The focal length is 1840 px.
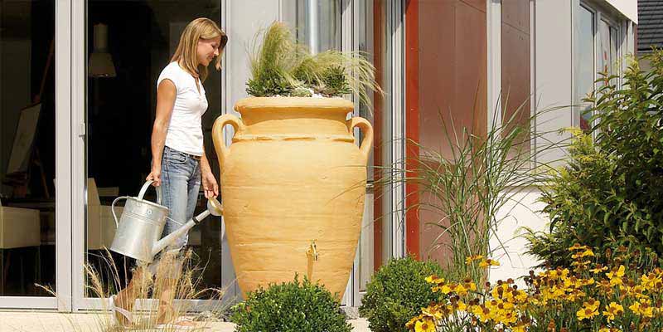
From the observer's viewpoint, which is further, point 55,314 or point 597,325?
point 55,314

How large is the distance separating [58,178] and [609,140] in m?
3.45

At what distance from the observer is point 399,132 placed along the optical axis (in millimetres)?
11456

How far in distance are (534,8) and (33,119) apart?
6.10m

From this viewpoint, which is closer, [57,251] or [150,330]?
[150,330]

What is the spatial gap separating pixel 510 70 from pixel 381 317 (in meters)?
6.77

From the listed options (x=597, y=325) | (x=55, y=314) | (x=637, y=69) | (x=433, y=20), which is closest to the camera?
(x=597, y=325)

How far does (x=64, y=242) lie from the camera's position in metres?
10.1

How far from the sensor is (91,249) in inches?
403

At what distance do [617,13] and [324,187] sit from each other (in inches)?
514

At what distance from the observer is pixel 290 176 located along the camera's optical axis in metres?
8.29

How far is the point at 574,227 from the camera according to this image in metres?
8.86

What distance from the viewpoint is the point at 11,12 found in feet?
34.4

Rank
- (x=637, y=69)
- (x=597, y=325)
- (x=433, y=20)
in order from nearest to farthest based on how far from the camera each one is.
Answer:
(x=597, y=325) → (x=637, y=69) → (x=433, y=20)

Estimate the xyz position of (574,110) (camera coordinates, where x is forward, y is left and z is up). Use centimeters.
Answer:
(1545, -204, 46)

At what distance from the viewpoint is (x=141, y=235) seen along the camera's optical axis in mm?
8438

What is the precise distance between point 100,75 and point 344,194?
2326 mm

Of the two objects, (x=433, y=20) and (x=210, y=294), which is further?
(x=433, y=20)

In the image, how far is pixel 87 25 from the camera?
33.6ft

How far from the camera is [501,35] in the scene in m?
14.3

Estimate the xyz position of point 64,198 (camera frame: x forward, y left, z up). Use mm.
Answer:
(10152, 1473, -180)

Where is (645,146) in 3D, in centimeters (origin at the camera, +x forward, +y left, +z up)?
(767, -131, 8)

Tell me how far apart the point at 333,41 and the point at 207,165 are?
1358 mm
